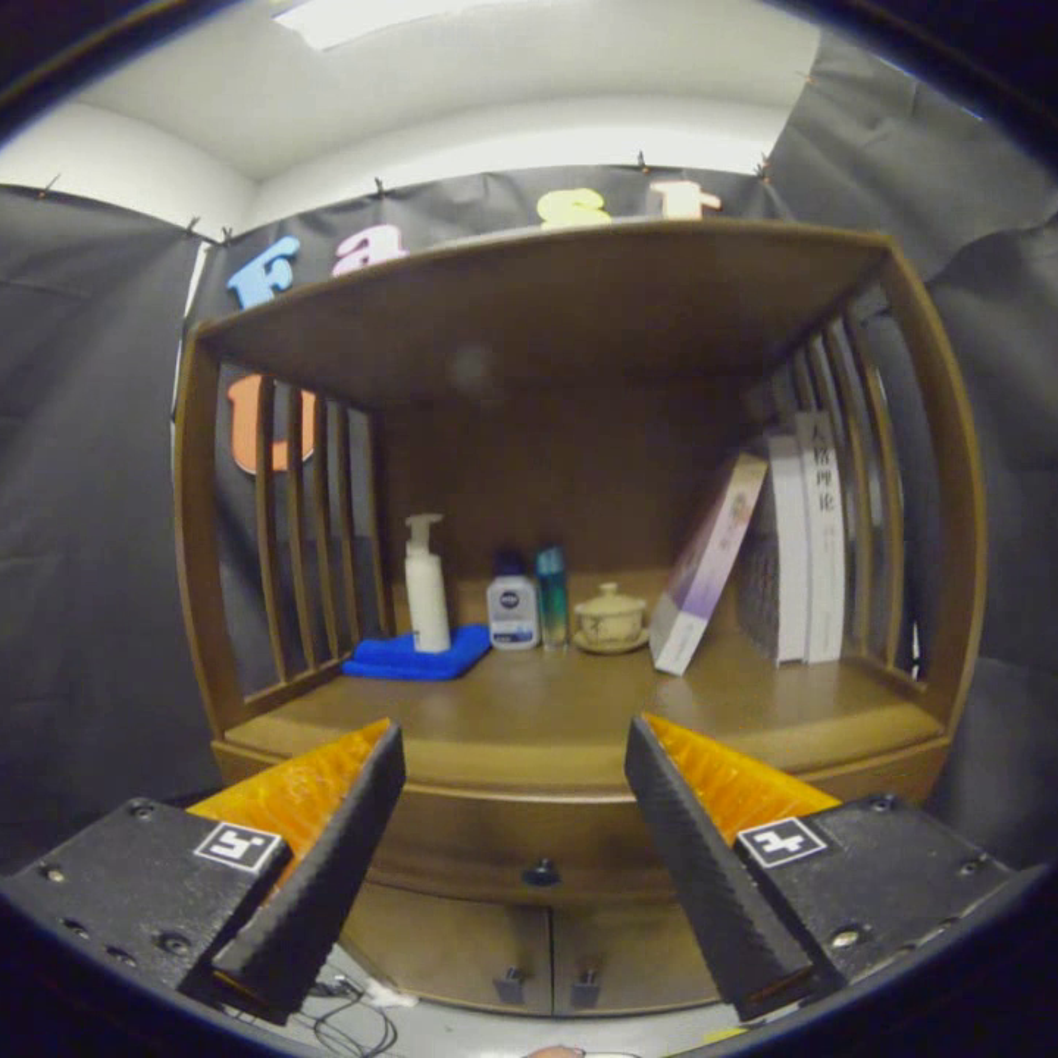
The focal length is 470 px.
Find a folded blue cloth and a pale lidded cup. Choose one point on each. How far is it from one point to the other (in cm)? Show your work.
Folded blue cloth: at (416, 657), depth ≈ 48.0 cm
Pale lidded cup: at (610, 617), depth ≈ 50.1 cm
Difference across the image ≈ 21.3 cm
Depth difference = 50.1 − 48.0 = 2.1 cm
Total distance = √(difference across the image² + depth difference²) = √(21.3² + 2.1²) = 21.4 cm
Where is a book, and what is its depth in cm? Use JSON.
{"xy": [709, 566], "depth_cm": 41.0}
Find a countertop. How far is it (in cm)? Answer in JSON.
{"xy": [579, 720], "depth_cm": 34.6}
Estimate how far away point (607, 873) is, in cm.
23.6
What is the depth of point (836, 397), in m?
0.347
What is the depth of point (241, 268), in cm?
106.7
